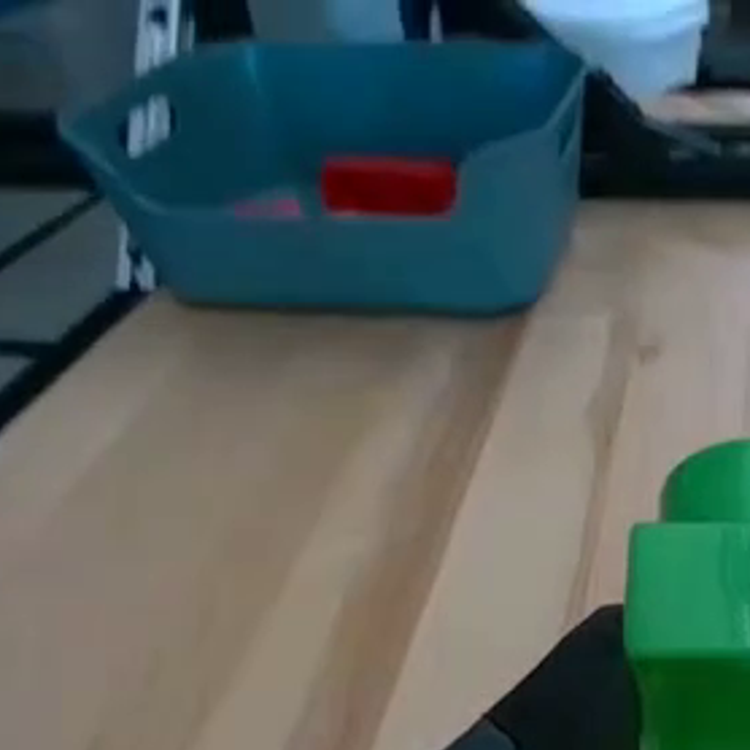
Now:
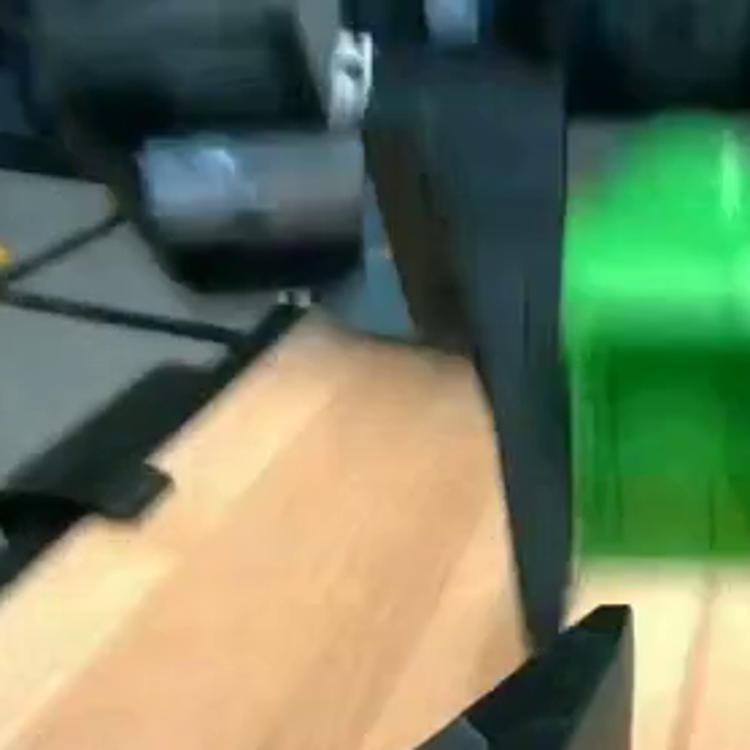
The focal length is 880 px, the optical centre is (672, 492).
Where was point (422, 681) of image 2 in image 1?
[269, 663]
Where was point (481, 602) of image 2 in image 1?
[336, 571]
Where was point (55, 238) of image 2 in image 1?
out of view
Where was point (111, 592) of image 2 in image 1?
out of view
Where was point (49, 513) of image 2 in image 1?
out of view
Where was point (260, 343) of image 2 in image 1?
[93, 330]
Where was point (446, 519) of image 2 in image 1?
[298, 487]
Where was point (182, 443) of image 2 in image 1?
out of view
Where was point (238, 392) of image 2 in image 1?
[67, 383]
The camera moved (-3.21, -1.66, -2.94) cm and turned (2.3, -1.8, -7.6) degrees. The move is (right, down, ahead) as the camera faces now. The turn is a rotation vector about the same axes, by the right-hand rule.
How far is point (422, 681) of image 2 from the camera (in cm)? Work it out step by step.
In image 1: (269, 663)
Lens distortion: small
Corrected for the turn = (269, 663) rotated by (-2.3, 1.8, 7.6) degrees = (278, 644)
Shift in x = 278 − 422 = -144 px
Pixels from centre = 278 − 672 = -394 px
Depth = (focal length × move right − pixels from centre × move ahead) / shift = (880 × (-3.21) − (-394) × (-2.94)) / (-144) = (-2824.8 − 1158.36) / (-144) = -3983.16 / (-144) = 27.7 cm
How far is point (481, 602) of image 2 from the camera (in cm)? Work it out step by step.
In image 1: (336, 571)
Lens distortion: small
Corrected for the turn = (336, 571) rotated by (-2.3, 1.8, 7.6) degrees = (356, 562)
Shift in x = 356 − 481 = -125 px
Pixels from centre = 356 − 672 = -316 px
Depth = (focal length × move right − pixels from centre × move ahead) / shift = (880 × (-3.21) − (-316) × (-2.94)) / (-125) = (-2824.8 − 929.04) / (-125) = -3753.84 / (-125) = 30.0 cm
